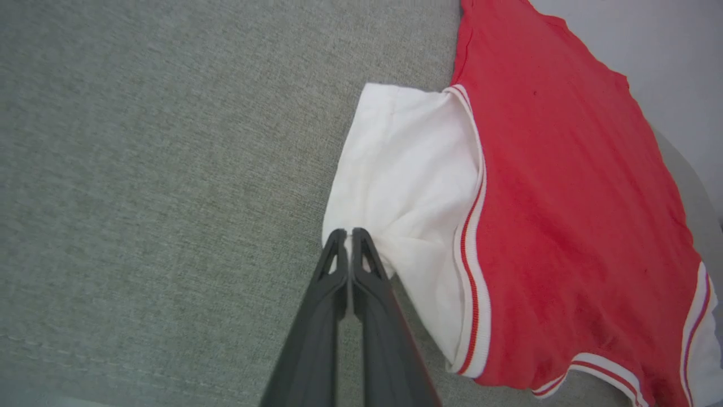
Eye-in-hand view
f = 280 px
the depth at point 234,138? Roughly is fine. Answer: 133 mm.
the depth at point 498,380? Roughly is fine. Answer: 146 mm.
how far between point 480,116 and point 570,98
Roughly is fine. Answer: 130 mm.
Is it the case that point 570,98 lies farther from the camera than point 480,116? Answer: Yes.
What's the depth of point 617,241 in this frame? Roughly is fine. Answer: 226 mm.
